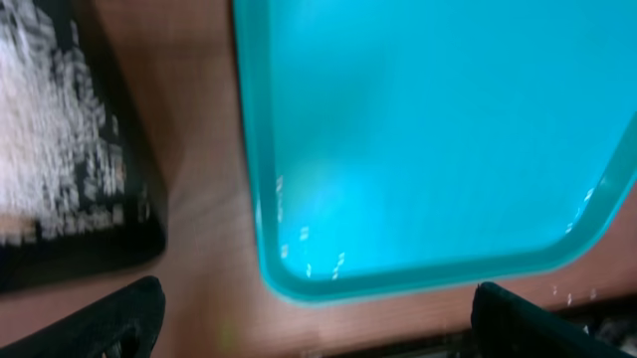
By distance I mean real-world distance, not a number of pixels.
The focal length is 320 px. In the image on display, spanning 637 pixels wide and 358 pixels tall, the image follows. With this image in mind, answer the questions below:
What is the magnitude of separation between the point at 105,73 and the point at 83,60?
1.0cm

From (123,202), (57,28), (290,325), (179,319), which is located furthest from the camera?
(290,325)

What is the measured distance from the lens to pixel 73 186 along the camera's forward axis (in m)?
0.18

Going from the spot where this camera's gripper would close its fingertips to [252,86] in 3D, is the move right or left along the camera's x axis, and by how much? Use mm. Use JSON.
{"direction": "left", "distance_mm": 35}

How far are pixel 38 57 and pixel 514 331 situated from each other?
21.6 cm

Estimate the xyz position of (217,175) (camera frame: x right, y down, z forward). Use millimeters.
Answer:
(-64, -3, 204)

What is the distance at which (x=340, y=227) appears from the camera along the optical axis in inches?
9.48

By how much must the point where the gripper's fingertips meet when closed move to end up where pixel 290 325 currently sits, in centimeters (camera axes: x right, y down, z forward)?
(-2.5, 9.6, 19.2)

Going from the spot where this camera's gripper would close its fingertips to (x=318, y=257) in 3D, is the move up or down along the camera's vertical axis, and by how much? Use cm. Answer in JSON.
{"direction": "down", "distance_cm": 2.6}

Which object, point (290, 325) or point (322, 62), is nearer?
point (322, 62)

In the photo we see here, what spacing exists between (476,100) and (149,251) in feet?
0.73

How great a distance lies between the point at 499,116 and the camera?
220 millimetres

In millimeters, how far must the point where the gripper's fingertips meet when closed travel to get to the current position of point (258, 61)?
125

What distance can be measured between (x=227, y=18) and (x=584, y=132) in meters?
0.26

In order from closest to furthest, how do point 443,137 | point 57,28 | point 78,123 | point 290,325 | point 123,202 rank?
point 57,28
point 78,123
point 123,202
point 443,137
point 290,325

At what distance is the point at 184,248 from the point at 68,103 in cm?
11.2

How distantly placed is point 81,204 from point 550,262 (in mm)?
379

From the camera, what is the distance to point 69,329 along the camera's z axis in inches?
2.43

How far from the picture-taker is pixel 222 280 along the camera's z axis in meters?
0.25

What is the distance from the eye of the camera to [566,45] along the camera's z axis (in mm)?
204

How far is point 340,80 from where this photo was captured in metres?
0.19

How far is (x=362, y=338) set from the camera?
318mm

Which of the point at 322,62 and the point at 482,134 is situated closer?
the point at 322,62

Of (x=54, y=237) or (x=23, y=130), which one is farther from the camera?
(x=54, y=237)

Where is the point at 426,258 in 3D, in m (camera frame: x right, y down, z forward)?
(0.091, 0.067, 0.275)

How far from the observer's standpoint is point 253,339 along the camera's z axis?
28.8 cm

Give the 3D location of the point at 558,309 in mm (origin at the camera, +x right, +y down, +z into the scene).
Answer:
(270, 147, 361)
